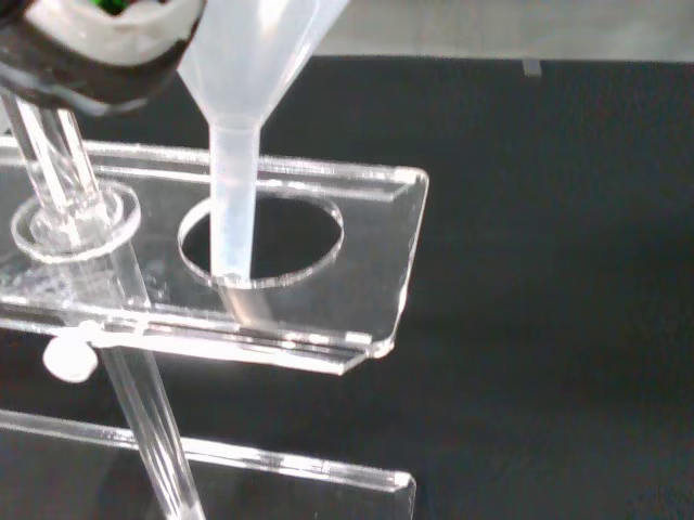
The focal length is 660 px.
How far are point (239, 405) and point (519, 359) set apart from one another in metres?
0.165

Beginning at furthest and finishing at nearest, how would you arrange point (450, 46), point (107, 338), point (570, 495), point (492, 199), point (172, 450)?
point (450, 46)
point (492, 199)
point (570, 495)
point (172, 450)
point (107, 338)

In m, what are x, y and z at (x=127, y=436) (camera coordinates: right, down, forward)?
(-0.119, 0.094, 0.356)

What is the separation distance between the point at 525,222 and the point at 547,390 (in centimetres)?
16.1

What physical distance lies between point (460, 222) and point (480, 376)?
6.00 inches

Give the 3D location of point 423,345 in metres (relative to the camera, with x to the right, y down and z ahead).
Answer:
(0.045, 0.051, 0.403)

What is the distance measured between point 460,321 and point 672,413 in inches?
5.00

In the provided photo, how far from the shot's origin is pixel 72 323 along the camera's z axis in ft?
0.562

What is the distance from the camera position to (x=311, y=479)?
0.332 metres

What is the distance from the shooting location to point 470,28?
34.12 inches

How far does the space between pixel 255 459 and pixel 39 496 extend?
106mm

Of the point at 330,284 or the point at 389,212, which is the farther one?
the point at 389,212

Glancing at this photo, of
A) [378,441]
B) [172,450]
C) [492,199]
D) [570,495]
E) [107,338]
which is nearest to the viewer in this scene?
[107,338]

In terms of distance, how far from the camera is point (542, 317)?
16.47 inches

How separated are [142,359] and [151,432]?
0.130ft

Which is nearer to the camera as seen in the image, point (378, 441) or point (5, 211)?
point (5, 211)

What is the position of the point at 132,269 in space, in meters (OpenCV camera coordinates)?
(-0.059, 0.002, 0.180)

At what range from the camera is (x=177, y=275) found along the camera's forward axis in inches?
6.96

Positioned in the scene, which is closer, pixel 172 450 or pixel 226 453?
pixel 172 450

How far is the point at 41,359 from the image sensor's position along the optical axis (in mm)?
402

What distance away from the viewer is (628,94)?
65.7 cm

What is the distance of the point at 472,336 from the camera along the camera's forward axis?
40.8 centimetres

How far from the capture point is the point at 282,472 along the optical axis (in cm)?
33.5
